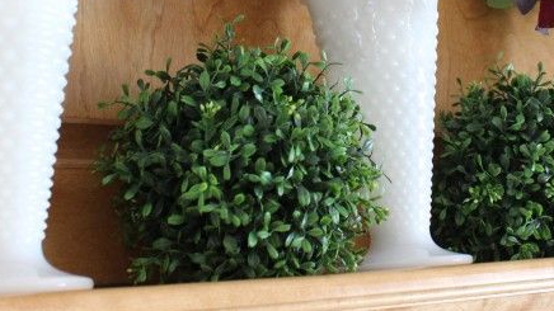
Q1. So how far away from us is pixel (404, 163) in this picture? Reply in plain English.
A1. Estimated at 1.038 m.

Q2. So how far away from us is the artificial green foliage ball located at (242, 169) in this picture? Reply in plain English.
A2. Estimated at 0.912 m.

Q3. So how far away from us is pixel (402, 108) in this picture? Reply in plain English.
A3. Estimated at 1.051 m.

